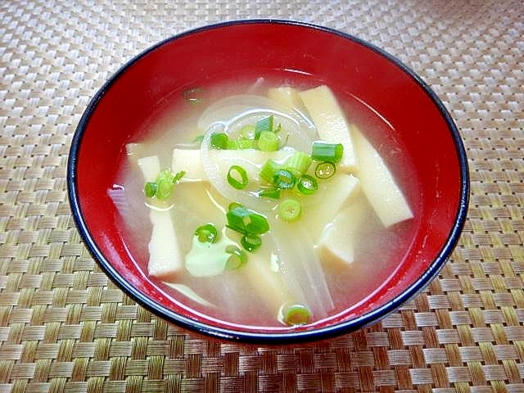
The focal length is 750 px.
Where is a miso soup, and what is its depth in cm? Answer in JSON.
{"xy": [265, 201], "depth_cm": 23.4}
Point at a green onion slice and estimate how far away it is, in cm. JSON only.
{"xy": [246, 221], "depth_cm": 22.5}
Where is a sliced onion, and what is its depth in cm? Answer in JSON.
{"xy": [301, 267], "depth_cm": 22.4}
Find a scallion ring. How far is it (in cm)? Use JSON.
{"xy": [327, 151], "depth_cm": 23.7}
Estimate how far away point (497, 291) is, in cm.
23.2
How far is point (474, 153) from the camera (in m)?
0.267
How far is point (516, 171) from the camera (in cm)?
26.0
